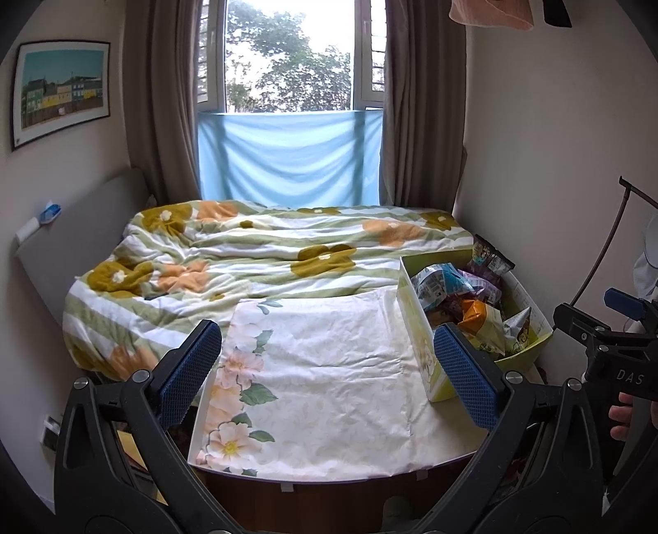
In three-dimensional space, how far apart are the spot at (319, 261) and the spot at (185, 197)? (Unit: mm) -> It's about 1052 mm.
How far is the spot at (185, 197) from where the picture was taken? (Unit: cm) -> Looks like 144.0 cm.
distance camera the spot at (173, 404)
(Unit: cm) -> 6.4 cm from the camera.
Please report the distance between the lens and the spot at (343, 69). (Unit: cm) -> Close to 130.6 cm.
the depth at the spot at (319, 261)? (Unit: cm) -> Close to 107.0 cm.
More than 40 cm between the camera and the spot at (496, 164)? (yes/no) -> Yes.
